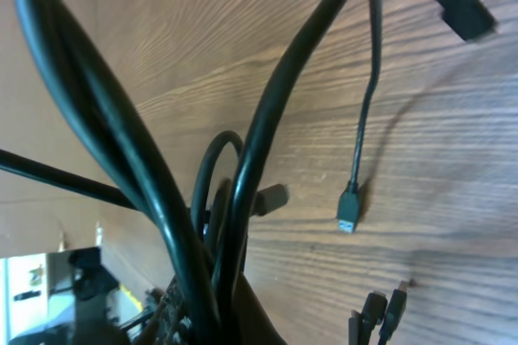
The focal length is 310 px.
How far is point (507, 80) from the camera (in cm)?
17.6
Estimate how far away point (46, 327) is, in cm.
339.2
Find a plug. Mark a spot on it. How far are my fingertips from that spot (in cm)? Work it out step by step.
Where the fingertips would meet: pixel (221, 285), depth ≈ 9.5 cm
Plug: pixel (349, 206), depth ≈ 25.0 cm
Forward = object depth - fingertip depth = 25.0 - 9.5 = 15.5 cm
Right of the fingertips ≈ 10.3 cm
Down from the fingertips ≈ -0.6 cm
Distance = √(forward² + right² + down²) = √(15.5² + 10.3² + (-0.6)²) = 18.6 cm
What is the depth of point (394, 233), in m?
0.229
